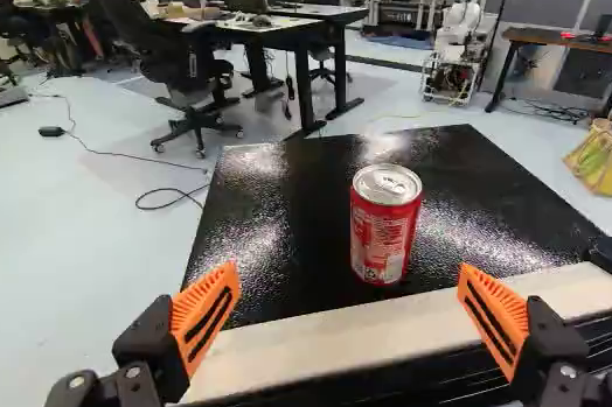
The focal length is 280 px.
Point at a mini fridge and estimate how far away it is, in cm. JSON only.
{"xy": [303, 200], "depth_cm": 37.7}
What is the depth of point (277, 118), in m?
2.576
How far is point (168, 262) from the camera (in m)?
1.265
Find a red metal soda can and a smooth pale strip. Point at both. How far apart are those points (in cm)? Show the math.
Red metal soda can: at (382, 227), depth ≈ 21.9 cm
Smooth pale strip: at (326, 337), depth ≈ 23.3 cm
Gap across the image ≈ 10.3 cm
Depth gap = 23.3 − 21.9 = 1.4 cm
Straight-line distance = √(gap across the image² + depth gap²) = √(10.3² + 1.4²) = 10.4 cm
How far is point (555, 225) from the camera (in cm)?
33.2
